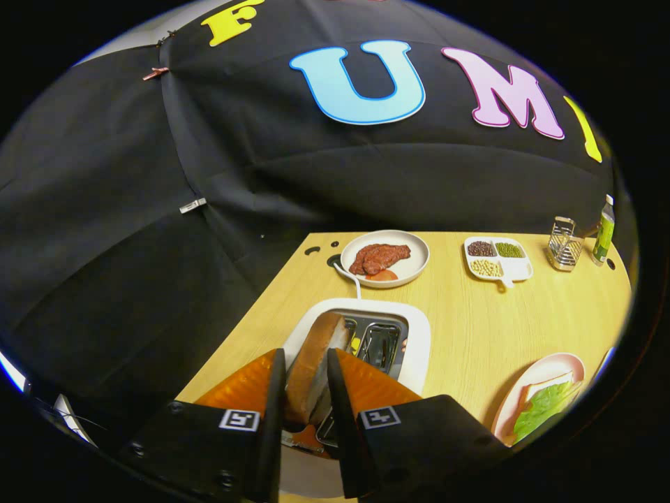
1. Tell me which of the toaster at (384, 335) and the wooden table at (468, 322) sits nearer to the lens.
toaster
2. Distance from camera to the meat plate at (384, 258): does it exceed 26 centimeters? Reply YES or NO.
YES
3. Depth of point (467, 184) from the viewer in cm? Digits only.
51.8
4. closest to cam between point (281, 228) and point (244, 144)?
point (244, 144)
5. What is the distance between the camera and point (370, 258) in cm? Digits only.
50.6
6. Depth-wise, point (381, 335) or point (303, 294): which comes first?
point (381, 335)
